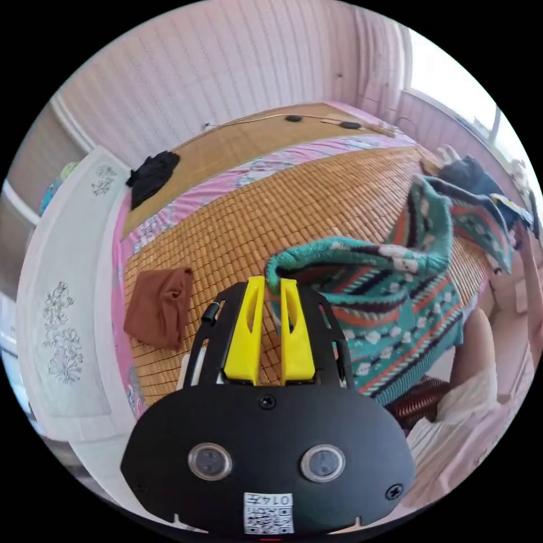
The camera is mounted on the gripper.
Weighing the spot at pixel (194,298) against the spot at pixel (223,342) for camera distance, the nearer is the spot at pixel (223,342).
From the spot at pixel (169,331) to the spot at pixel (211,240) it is three hundred twelve millimetres.
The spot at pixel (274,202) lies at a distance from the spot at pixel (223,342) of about five hundred thirty-five millimetres.
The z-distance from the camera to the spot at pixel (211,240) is five hundred three millimetres.
